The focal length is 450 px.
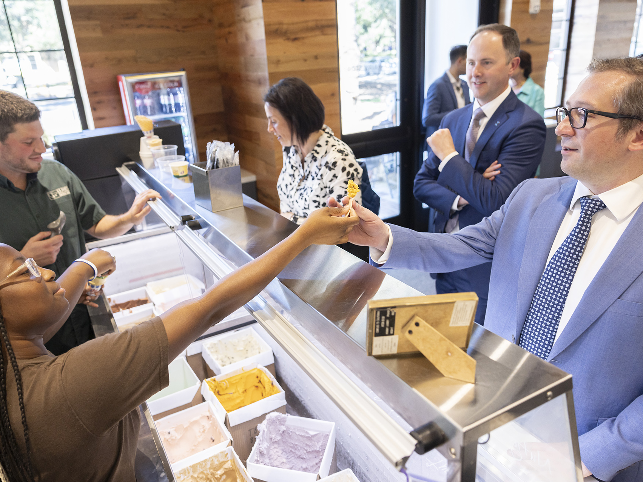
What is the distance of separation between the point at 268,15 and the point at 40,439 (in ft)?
12.5

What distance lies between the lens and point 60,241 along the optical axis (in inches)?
78.1

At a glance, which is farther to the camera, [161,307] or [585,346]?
[161,307]

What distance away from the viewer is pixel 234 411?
58.8 inches

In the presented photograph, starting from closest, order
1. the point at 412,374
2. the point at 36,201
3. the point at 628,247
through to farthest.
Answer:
the point at 412,374
the point at 628,247
the point at 36,201

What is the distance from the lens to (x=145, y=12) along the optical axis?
4464 mm

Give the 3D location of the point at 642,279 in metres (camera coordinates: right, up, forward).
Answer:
(0.83, -0.10, 1.20)

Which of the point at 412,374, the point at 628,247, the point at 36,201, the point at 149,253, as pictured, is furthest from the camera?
the point at 149,253

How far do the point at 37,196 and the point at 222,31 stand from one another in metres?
3.27

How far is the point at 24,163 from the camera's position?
2.00 meters

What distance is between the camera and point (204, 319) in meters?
1.00

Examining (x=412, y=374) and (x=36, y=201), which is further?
(x=36, y=201)

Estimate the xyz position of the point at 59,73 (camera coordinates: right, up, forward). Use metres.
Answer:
(-2.62, 1.67, 4.44)

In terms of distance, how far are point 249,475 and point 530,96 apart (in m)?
4.17

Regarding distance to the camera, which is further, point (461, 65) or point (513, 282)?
point (461, 65)

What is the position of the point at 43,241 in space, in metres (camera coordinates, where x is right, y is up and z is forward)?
(-1.22, 0.00, 1.96)

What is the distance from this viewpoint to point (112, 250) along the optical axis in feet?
8.25

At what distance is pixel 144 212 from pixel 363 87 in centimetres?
337

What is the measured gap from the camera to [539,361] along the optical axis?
0.82 metres

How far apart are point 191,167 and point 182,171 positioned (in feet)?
1.56

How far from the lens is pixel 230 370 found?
1.71 m

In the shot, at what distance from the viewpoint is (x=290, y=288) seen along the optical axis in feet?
3.78

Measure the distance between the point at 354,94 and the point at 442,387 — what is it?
4523mm
